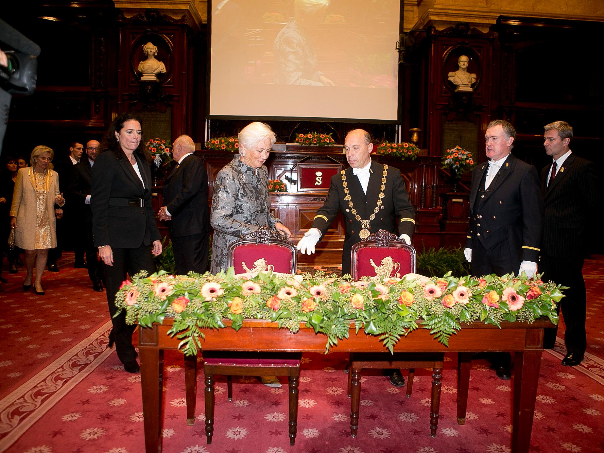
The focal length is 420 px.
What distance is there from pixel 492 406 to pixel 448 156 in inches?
214

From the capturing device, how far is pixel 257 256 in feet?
8.25

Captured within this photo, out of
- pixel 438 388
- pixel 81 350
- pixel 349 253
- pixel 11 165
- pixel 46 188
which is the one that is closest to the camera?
pixel 438 388

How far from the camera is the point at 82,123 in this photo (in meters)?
8.71

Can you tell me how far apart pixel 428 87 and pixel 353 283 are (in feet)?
26.4

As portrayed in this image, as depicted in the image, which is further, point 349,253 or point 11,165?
point 11,165

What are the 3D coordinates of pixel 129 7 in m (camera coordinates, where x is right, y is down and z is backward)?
(-3.57, -4.53, -8.72)

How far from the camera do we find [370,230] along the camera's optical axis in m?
2.96

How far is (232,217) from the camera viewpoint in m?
2.78

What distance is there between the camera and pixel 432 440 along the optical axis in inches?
88.4

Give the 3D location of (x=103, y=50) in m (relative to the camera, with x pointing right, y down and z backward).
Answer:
(-4.10, -3.65, -8.74)

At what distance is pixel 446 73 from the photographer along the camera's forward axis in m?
8.72

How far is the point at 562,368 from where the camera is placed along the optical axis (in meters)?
3.27

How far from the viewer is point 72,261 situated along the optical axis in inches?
313

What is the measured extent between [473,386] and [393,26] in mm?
8043

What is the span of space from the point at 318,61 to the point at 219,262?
7191 mm

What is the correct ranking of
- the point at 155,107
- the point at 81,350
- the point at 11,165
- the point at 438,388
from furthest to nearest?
the point at 155,107 > the point at 11,165 > the point at 81,350 > the point at 438,388

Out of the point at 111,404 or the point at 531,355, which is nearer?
the point at 531,355

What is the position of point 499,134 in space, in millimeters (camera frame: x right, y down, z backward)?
(1329, -621, -2751)

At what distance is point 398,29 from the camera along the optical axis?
348 inches

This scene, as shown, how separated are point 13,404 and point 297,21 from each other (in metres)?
8.36

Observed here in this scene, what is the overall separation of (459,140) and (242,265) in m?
7.65

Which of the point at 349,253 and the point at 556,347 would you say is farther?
the point at 556,347
